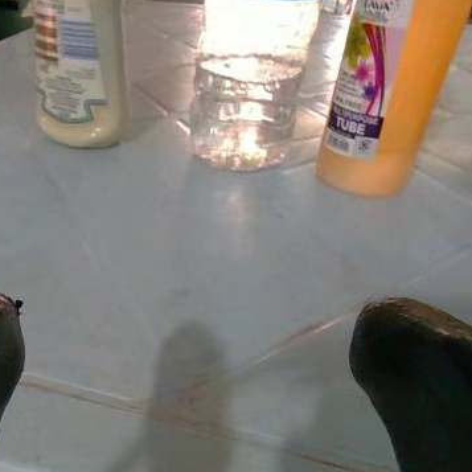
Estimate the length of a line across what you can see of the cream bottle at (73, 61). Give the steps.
Actual size ~ 5.2 cm
Opposite edges: (36, 62), (123, 60)
Size in the image = sqrt((123 - 36)**2 + (62 - 60)**2) = 87 px
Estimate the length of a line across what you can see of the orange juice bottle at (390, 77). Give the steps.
Actual size ~ 5.1 cm
Opposite edges: (341, 65), (439, 90)
Size in the image = sqrt((439 - 341)**2 + (90 - 65)**2) = 101 px
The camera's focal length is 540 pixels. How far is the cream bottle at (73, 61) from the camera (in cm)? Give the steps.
Distance = focal length * actual size / size in the image = 540 * 5.2 / 87 = 32.3 cm
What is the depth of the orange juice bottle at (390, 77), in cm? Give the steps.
Distance = focal length * actual size / size in the image = 540 * 5.1 / 101 = 27.3 cm
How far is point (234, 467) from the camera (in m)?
0.17
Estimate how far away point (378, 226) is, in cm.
28.7
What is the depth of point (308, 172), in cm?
33.6
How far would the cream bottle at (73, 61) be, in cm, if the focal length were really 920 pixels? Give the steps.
Distance = focal length * actual size / size in the image = 920 * 5.2 / 87 = 55.0 cm
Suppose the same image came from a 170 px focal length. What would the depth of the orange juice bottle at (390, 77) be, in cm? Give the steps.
Distance = focal length * actual size / size in the image = 170 * 5.1 / 101 = 8.6 cm
